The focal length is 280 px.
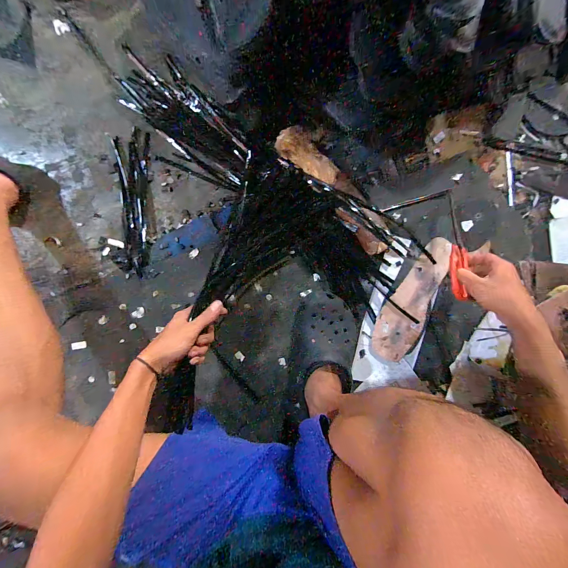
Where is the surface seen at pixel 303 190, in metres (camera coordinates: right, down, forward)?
(0.034, -0.168, 0.497)

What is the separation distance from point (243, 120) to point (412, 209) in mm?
349

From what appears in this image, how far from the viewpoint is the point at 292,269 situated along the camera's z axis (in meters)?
0.533

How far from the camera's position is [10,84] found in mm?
468

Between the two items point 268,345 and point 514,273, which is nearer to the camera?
point 514,273

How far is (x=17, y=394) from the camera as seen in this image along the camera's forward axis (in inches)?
13.87

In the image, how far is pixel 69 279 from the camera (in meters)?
0.505

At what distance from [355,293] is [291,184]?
0.237 metres

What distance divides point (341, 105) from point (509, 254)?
45.2 centimetres

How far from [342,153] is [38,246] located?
57.3 centimetres

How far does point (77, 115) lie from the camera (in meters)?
0.480

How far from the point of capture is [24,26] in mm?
460

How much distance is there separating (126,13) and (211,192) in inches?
12.05

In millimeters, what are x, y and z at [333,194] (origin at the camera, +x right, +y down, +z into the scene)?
(88, -159, 489)

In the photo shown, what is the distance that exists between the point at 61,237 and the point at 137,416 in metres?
0.361

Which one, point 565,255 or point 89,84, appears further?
point 565,255

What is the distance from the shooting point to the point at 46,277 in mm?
498

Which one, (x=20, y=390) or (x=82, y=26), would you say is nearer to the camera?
(x=20, y=390)

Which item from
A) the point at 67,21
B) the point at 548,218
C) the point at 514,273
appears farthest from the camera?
the point at 548,218

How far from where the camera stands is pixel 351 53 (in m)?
0.424

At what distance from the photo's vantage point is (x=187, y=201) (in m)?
0.517

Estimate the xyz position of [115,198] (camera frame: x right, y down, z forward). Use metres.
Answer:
(-0.306, -0.155, 0.502)

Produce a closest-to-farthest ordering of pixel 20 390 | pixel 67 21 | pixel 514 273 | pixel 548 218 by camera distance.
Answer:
pixel 20 390, pixel 514 273, pixel 67 21, pixel 548 218
